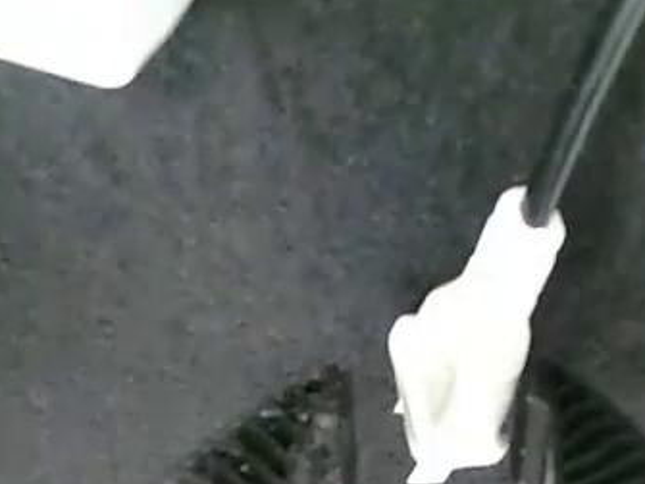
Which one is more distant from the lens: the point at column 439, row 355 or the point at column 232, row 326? The point at column 232, row 326
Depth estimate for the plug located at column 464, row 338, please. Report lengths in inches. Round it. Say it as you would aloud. Five inches
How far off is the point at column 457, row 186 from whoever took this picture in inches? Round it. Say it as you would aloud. Four inches
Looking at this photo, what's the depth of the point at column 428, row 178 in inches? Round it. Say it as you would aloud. Five inches
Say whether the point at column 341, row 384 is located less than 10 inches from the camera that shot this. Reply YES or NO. YES
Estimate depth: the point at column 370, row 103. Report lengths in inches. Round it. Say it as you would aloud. Four inches
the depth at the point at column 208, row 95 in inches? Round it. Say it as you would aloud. Four inches
